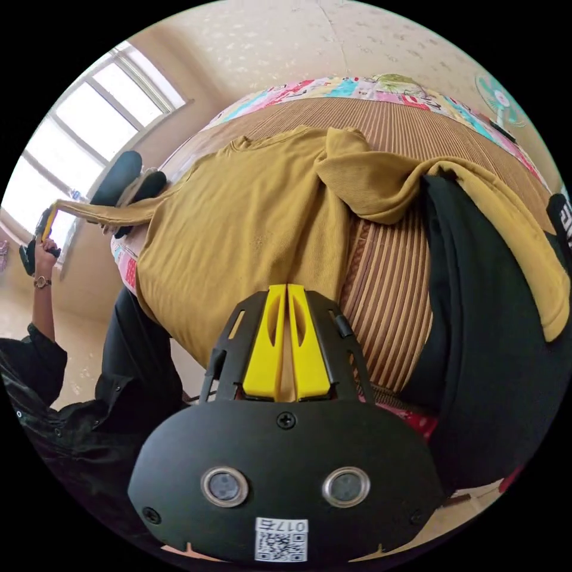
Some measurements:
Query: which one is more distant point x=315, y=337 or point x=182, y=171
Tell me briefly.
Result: Comparing point x=315, y=337 with point x=182, y=171, the object at greater depth is point x=182, y=171.
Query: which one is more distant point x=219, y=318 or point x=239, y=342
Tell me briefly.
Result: Comparing point x=219, y=318 with point x=239, y=342, the object at greater depth is point x=219, y=318.
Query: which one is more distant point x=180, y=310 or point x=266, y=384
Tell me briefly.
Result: Comparing point x=180, y=310 with point x=266, y=384, the object at greater depth is point x=180, y=310.
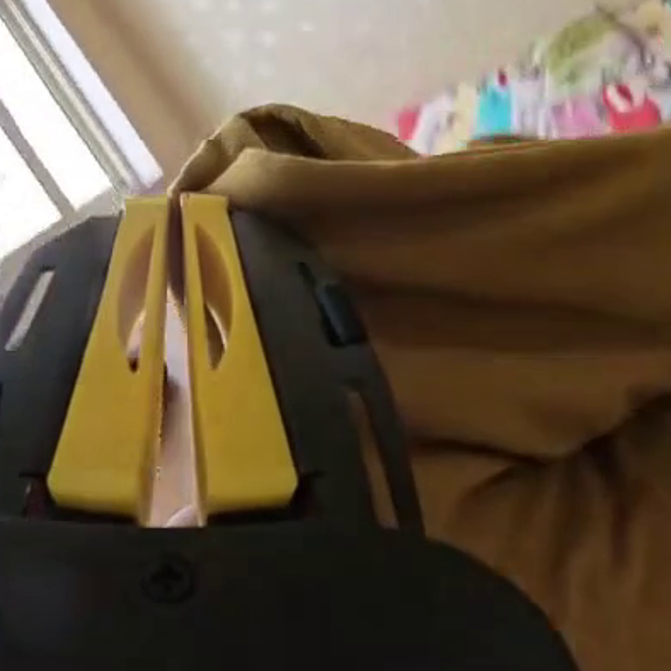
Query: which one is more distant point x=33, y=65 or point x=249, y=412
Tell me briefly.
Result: Comparing point x=33, y=65 with point x=249, y=412, the object at greater depth is point x=33, y=65.
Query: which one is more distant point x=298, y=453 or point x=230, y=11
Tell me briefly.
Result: Comparing point x=298, y=453 with point x=230, y=11, the object at greater depth is point x=230, y=11.
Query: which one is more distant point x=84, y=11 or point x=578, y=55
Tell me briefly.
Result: Comparing point x=84, y=11 with point x=578, y=55, the object at greater depth is point x=84, y=11.
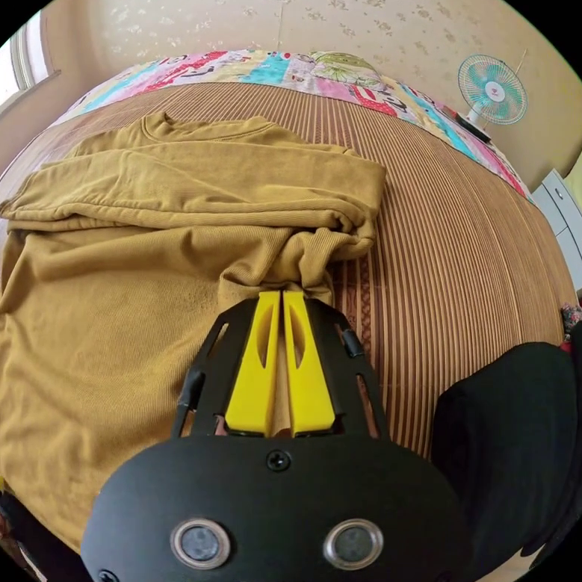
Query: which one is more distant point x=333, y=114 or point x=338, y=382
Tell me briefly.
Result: Comparing point x=333, y=114 with point x=338, y=382, the object at greater depth is point x=333, y=114.
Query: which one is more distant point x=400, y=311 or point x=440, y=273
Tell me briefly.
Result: Comparing point x=400, y=311 with point x=440, y=273, the object at greater depth is point x=440, y=273.
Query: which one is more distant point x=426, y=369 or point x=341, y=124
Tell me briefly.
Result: Comparing point x=426, y=369 with point x=341, y=124, the object at greater depth is point x=341, y=124.
